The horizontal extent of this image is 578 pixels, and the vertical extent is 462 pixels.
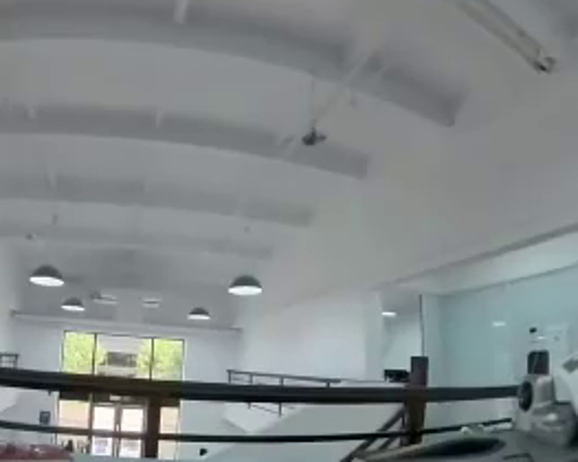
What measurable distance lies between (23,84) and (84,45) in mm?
853

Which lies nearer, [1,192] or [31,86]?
[31,86]

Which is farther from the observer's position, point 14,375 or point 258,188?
point 258,188

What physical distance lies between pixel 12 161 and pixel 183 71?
8.888ft

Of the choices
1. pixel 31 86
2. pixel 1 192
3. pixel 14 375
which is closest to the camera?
pixel 14 375

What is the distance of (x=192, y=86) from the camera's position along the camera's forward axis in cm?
341.1

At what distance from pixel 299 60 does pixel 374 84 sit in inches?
33.36

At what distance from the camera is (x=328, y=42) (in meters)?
3.17

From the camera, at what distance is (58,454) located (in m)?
0.60

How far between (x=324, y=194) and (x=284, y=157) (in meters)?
1.27

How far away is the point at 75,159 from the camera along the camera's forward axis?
3.94 metres

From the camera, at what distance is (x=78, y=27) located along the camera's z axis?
219.4 centimetres

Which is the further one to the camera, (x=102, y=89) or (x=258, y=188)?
(x=258, y=188)

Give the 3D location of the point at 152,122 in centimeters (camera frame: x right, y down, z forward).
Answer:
(-148.0, -135.0, 376.7)

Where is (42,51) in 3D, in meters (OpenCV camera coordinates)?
(-1.970, -1.811, 2.429)

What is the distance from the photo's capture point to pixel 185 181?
492.3 centimetres

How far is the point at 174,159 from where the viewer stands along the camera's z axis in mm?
4395

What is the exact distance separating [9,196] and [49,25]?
3.02 meters

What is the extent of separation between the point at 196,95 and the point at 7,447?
3650 millimetres

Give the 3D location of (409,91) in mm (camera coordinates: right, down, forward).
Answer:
(1287, -1431, 3691)

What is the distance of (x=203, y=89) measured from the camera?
3.48 meters

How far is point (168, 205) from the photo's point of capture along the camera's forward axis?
5.00 metres

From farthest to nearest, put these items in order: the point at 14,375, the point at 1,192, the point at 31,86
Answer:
the point at 1,192 > the point at 31,86 > the point at 14,375
